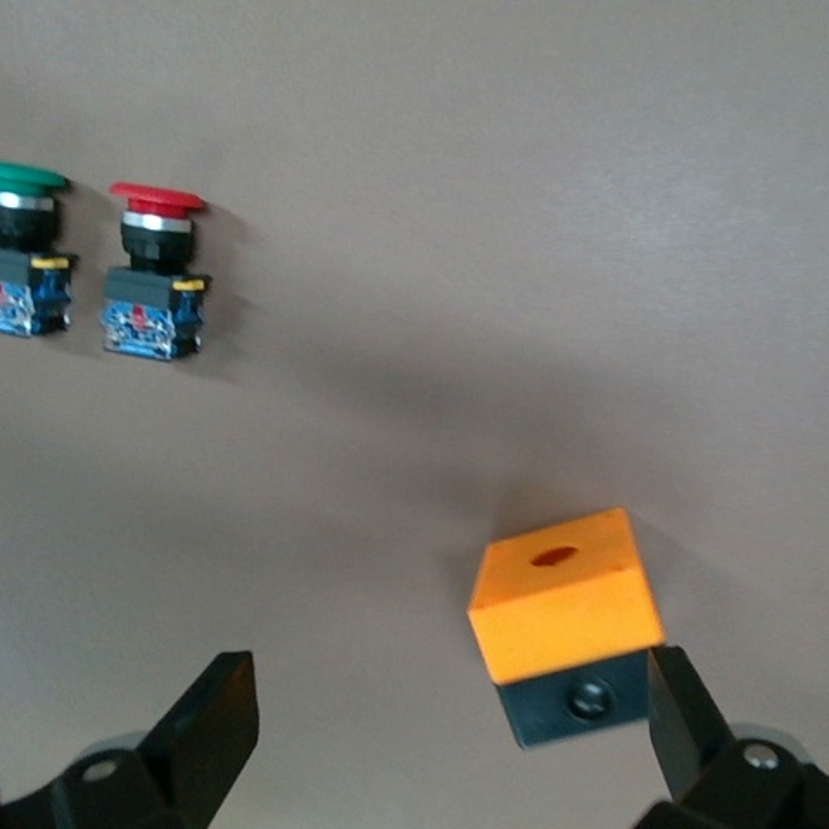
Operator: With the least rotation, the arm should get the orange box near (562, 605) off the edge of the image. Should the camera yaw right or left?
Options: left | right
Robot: left
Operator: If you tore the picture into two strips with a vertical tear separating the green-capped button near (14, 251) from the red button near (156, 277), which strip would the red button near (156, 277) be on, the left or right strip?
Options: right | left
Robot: right
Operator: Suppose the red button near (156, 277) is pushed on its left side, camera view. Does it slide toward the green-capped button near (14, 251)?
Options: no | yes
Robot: no
